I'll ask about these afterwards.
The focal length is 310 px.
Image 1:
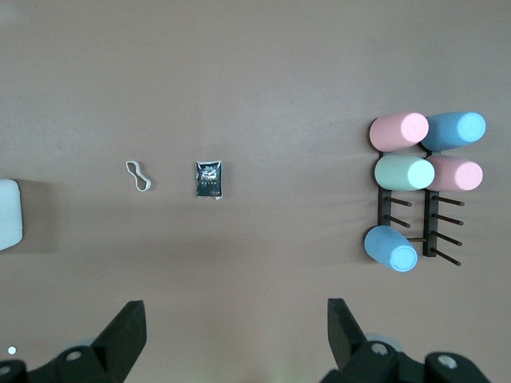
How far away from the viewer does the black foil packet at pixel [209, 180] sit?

Approximately 64.7 centimetres

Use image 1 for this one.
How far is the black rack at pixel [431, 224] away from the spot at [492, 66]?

Approximately 35.7 centimetres

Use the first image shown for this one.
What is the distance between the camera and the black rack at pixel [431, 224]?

Approximately 68.1 centimetres

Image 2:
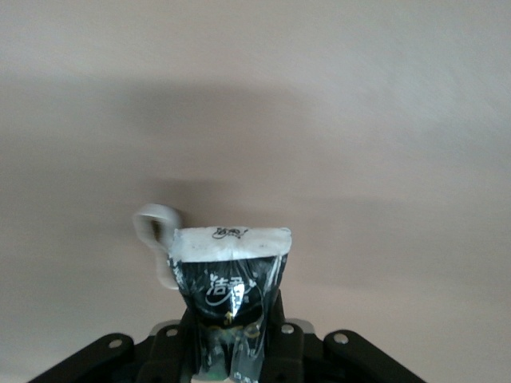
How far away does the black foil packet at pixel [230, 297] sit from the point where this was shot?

Approximately 11.4 centimetres

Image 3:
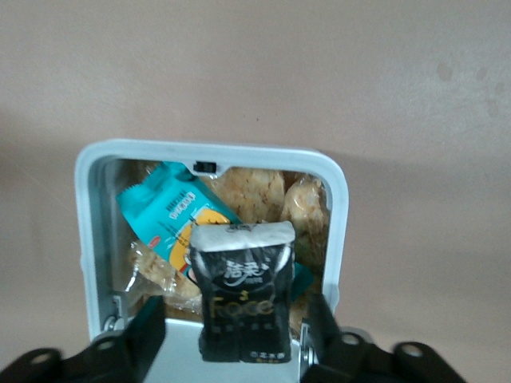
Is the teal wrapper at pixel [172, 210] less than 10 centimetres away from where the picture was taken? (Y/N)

N

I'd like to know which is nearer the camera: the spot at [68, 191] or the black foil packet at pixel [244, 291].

The black foil packet at pixel [244, 291]

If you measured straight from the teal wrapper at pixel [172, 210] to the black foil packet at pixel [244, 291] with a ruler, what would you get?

Approximately 6.1 centimetres

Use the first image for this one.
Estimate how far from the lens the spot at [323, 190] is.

Approximately 67.4 centimetres

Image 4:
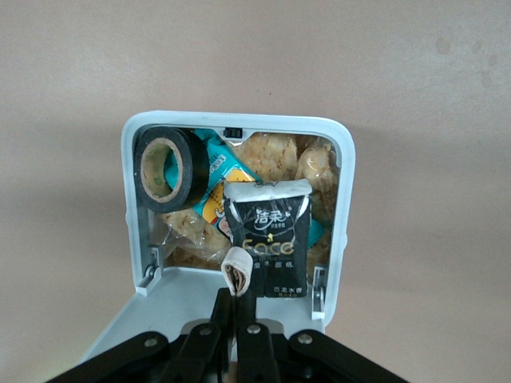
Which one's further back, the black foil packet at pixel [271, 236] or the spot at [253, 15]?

The spot at [253, 15]

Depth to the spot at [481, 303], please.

Approximately 31.7 centimetres

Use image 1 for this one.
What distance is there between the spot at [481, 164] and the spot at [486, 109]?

Approximately 11.7 centimetres

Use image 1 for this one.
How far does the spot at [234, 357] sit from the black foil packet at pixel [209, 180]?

Approximately 41.6 centimetres

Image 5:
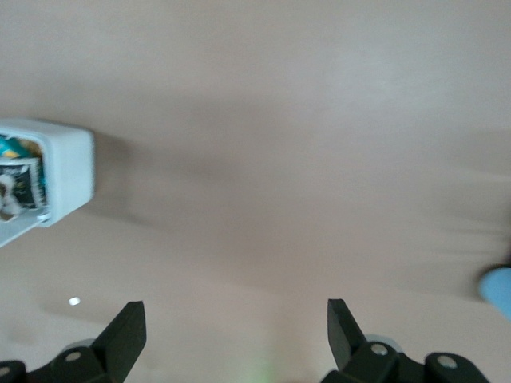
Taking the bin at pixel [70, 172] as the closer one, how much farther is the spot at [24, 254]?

Approximately 15.3 centimetres

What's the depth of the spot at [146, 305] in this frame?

Approximately 67.0 centimetres

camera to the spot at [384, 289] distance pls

Approximately 59.8 centimetres

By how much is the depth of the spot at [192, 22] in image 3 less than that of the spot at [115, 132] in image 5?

29.0 centimetres

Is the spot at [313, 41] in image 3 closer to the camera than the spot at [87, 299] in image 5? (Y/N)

Y

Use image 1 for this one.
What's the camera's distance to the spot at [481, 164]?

Approximately 67.5 centimetres

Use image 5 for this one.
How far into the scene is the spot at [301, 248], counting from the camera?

Approximately 59.0 centimetres

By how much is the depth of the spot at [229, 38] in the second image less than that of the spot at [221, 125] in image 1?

45.3 centimetres

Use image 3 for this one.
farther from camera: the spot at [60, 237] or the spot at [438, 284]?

The spot at [60, 237]

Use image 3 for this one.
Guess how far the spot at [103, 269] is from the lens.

Approximately 18.7 centimetres

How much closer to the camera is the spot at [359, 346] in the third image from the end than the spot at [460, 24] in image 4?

15.1 centimetres

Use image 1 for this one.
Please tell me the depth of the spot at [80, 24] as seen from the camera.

Approximately 62.5 centimetres

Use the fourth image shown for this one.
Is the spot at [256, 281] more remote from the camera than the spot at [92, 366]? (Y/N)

Y

